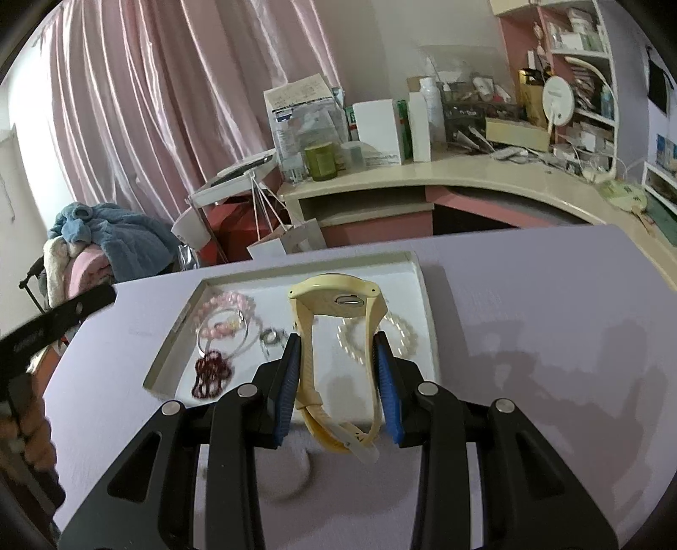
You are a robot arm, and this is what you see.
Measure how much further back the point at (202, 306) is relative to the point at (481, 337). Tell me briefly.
It's 11.7 centimeters farther away.
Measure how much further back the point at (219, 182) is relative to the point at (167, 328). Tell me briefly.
It's 29.7 centimeters farther away.
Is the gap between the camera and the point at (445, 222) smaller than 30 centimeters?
Nope.
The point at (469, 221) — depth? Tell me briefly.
Roughly 60.1 centimeters.
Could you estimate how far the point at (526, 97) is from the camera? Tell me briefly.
Its depth is about 59.1 centimeters.
